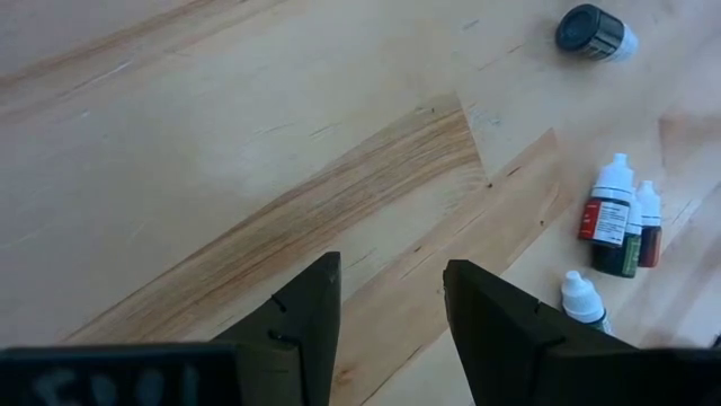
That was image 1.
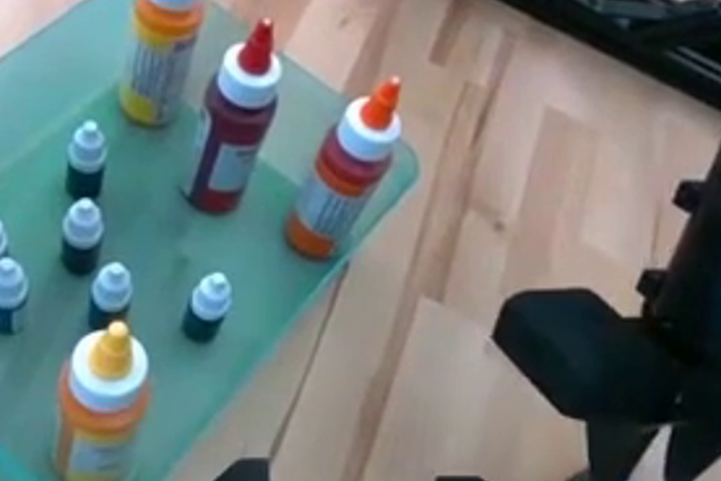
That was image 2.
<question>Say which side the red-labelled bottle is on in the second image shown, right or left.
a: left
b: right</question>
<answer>a: left</answer>
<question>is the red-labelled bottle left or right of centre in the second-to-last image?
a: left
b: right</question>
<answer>b: right</answer>
